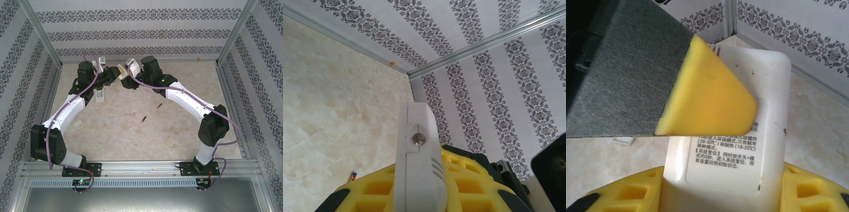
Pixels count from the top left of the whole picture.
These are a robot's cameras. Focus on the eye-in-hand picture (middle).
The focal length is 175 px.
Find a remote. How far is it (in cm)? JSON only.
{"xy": [416, 168], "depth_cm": 5.6}
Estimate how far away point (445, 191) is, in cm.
6.0
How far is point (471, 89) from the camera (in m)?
0.781
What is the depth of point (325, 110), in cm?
38.6
